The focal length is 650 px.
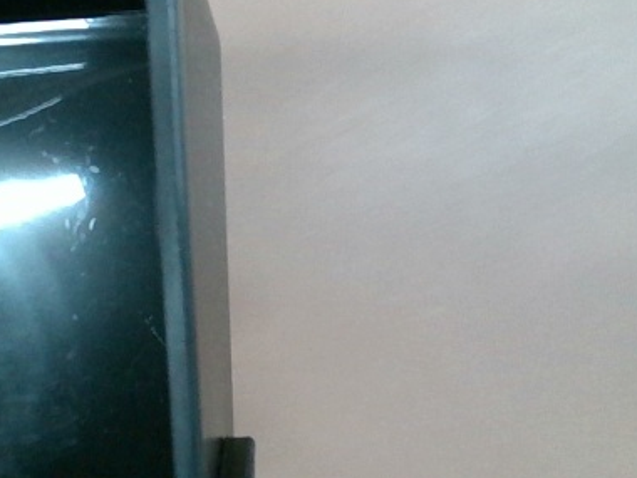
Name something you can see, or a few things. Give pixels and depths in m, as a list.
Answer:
- box wall [178, 252]: 0.097 m

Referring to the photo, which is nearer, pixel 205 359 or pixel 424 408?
pixel 205 359

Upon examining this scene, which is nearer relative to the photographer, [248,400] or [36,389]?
[36,389]

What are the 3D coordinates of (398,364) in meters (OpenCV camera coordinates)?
(0.041, 0.066, 0.344)

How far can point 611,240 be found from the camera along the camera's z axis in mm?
350

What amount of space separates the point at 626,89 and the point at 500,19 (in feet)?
0.245

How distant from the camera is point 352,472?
34.4 centimetres

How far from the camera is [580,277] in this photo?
349 millimetres

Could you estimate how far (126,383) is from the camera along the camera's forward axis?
0.761ft

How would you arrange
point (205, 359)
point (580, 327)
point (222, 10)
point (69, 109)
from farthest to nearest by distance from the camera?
1. point (580, 327)
2. point (222, 10)
3. point (69, 109)
4. point (205, 359)

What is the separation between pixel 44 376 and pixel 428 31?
246mm

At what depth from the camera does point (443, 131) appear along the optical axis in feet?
1.116

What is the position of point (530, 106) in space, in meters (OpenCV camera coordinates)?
(0.108, -0.068, 0.343)

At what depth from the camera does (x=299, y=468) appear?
34.2cm

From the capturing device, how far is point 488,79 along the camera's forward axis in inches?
13.42

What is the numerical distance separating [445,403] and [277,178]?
0.147 metres

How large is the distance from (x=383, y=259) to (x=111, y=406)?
0.162 metres

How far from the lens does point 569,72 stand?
34.4 centimetres
